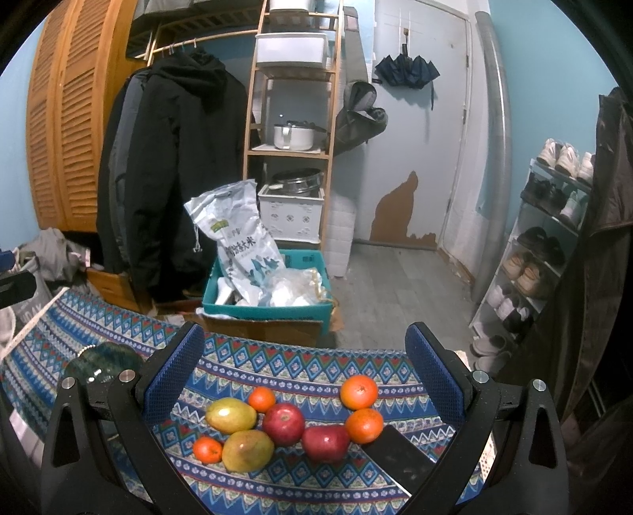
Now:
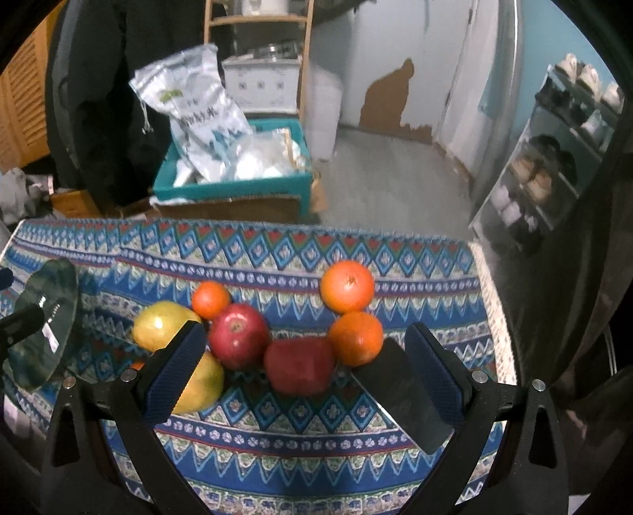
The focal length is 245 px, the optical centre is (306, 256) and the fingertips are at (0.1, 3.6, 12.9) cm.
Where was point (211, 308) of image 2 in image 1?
[264, 404]
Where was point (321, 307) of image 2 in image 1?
[340, 406]
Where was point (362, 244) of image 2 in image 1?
[370, 362]
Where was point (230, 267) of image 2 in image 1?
[274, 377]
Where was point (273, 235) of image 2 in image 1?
[306, 356]
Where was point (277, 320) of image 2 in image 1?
[308, 415]
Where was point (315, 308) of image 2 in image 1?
[336, 406]
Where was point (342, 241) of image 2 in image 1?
[355, 360]
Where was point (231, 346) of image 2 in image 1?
[281, 429]
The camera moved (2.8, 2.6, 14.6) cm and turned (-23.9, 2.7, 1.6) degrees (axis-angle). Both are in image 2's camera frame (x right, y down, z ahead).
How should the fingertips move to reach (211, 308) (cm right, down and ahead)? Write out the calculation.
In image 1: (264, 404)
Lens distortion: noticeable, but triangulation still works here
Corrected for the turn = (264, 404) rotated by (23.9, -2.7, -1.6) degrees = (261, 289)
Shift in x = 261 - 211 = 50 px
Pixels from centre = 261 - 306 = -45 px
Depth = (focal length × move right - pixels from centre × move ahead) / shift = (245 × 2.8 - (-45) × 14.6) / 50 = (686 - (-657)) / 50 = 1343 / 50 = 26.9 cm
Right of the camera ≈ -11.2 cm
Down from the camera ≈ 6.1 cm
Offset = (right, down, depth) - fingertips = (-11.2, 6.1, 26.9) - (0.1, 3.6, 12.9) = (-11.3, 2.5, 14.0) cm
Between the fingers? no
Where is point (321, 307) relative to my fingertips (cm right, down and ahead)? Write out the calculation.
In image 1: (340, 406)
Lens distortion: too large to triangulate
Depth by eye ≈ 31.3 cm
Right of the camera ≈ 2.0 cm
Down from the camera ≈ 6.7 cm
Offset = (right, down, depth) - fingertips = (2.0, 6.7, 31.3) - (0.1, 3.6, 12.9) = (1.9, 3.1, 18.4) cm
Between the fingers? no
